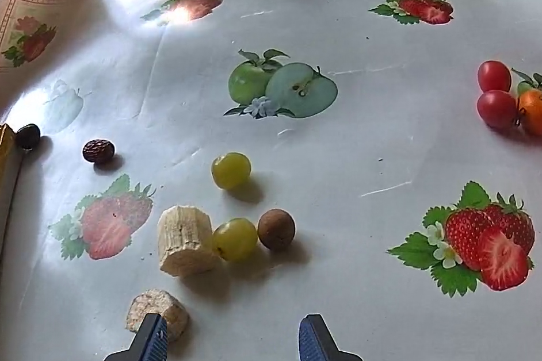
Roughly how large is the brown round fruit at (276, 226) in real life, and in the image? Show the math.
Physical size ≈ 2.3 cm
Endpoints: (276, 208), (276, 250)
Size in the image = 250 - 208 = 42 px
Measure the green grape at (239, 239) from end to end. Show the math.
Physical size ≈ 2.5 cm
Endpoints: (213, 239), (257, 239)
Size in the image = 257 - 213 = 44 px
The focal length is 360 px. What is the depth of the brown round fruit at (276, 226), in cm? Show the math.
Depth = focal length * physical size / size in the image = 360 * 2.3 / 42 = 19.7 cm
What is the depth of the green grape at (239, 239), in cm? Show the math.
Depth = focal length * physical size / size in the image = 360 * 2.5 / 44 = 20.5 cm
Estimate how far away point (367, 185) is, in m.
0.209
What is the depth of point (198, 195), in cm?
24.4
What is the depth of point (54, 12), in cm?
41.9
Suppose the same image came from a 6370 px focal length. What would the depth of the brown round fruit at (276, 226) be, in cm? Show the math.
Depth = focal length * physical size / size in the image = 6370 * 2.3 / 42 = 348.8 cm
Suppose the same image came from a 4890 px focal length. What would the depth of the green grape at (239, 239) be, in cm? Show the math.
Depth = focal length * physical size / size in the image = 4890 * 2.5 / 44 = 277.8 cm
